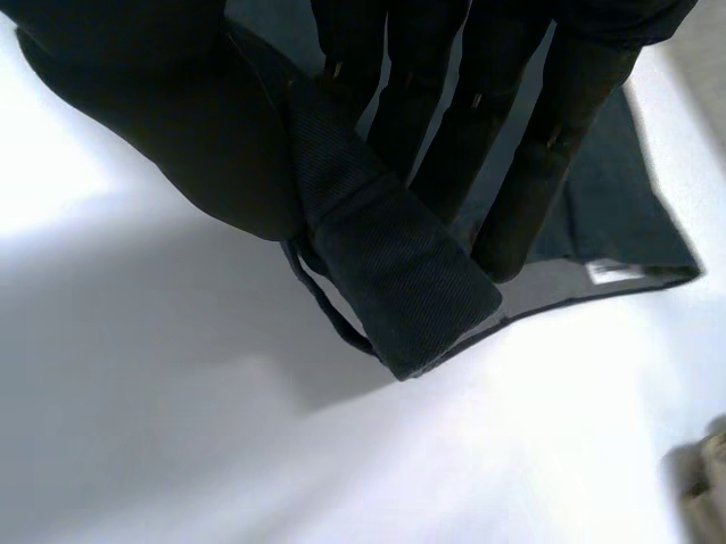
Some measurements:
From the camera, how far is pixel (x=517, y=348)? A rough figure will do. Approximately 244 mm.
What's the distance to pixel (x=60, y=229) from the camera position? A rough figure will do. Approximately 155 mm.
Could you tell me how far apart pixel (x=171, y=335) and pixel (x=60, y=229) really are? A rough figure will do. Approximately 53 mm.
